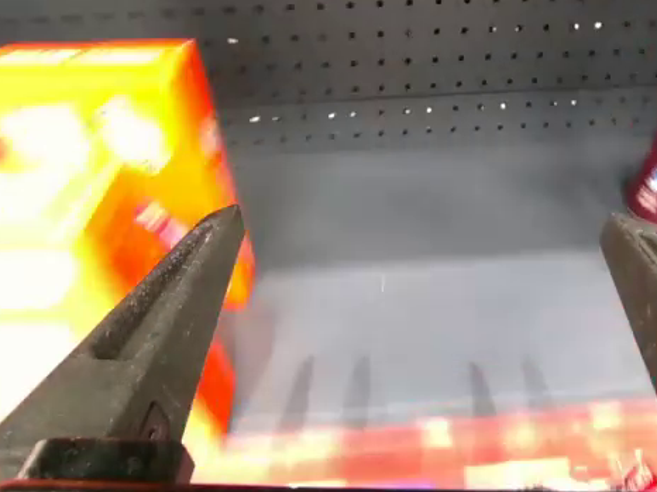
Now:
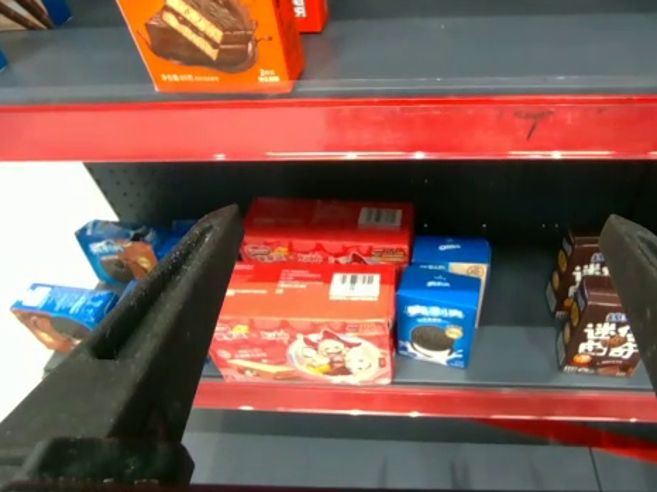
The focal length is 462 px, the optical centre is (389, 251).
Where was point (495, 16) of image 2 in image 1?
[439, 258]
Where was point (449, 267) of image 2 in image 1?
hidden
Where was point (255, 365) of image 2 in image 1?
out of view
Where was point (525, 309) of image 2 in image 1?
hidden
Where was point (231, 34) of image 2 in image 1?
hidden
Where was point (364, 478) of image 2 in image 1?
out of view
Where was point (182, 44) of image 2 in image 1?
hidden
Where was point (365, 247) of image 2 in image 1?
hidden
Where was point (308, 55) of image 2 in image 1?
[237, 348]
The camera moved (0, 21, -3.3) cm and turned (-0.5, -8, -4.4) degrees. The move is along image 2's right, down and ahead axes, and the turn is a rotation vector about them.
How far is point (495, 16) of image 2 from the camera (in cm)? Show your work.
Same point in image 1: (439, 258)
Lens distortion: small
With the camera's turn undone = (439, 258) rotated by (0.5, 8, 4.4) degrees = (505, 261)
Disparity in y = 261 − 16 = 245 px
Pixels from centre = 261 − 251 = 10 px
Depth = (focal length × move down − pixels from centre × move ahead) ÷ disparity = (462 × 21 − 10 × (-3.3)) ÷ 245 = (9702 − (-33)) ÷ 245 = 9735 ÷ 245 = 39.7 cm
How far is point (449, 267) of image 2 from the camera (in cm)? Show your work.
Same point in image 1: hidden, so can't triangulate
Depth by eye ≈ 67.3 cm
